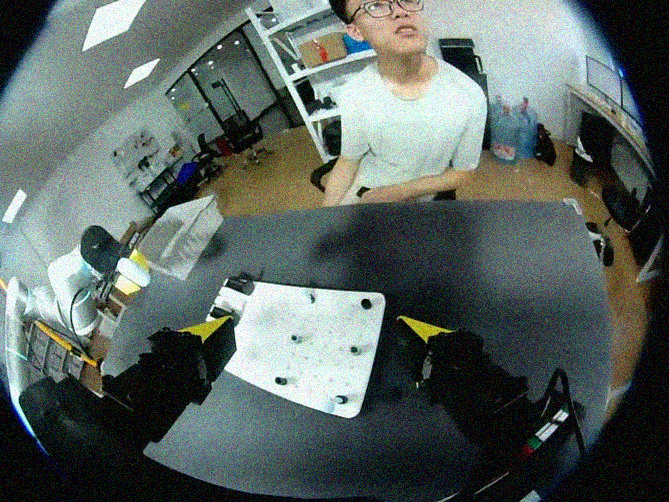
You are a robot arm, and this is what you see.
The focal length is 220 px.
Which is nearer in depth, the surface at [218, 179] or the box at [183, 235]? The box at [183, 235]
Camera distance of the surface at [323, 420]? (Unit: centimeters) ~19 cm
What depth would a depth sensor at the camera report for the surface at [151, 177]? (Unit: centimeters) ~298 cm
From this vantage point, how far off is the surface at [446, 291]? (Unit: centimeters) ~24 cm
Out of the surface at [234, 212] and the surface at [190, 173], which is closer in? The surface at [234, 212]
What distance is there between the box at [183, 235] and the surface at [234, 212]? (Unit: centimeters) ~199 cm
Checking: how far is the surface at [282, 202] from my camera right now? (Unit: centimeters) ~206 cm
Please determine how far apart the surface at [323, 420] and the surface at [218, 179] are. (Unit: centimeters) ~392 cm
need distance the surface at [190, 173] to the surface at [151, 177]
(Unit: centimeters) ~82 cm
